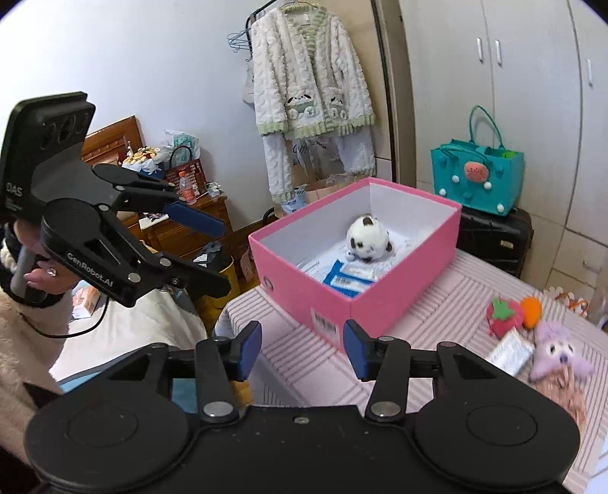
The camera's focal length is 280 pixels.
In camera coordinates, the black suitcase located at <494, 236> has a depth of 0.78 m.
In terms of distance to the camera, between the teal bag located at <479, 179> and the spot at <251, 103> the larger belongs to the spot at <251, 103>.
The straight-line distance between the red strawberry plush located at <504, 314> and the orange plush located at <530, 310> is 0.05 m.
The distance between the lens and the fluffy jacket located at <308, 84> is 1.02 m.
